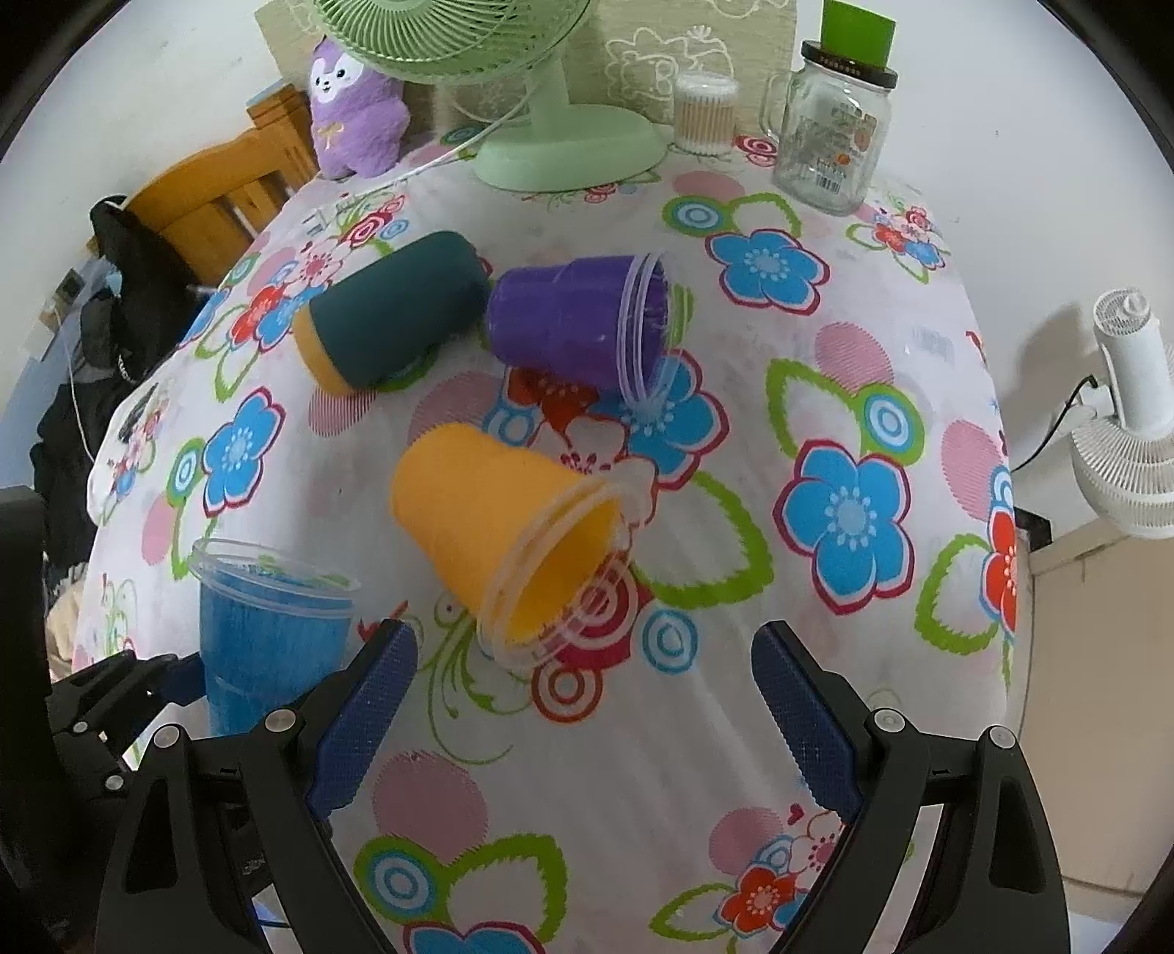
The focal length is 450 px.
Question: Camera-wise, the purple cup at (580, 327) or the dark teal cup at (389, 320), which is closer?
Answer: purple cup

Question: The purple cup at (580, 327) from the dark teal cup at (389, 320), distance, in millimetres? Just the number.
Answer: 110

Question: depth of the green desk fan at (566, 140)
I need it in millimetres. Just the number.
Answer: 297

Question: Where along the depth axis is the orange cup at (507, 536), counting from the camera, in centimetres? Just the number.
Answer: 13.2

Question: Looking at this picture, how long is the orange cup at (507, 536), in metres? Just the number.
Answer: 0.090

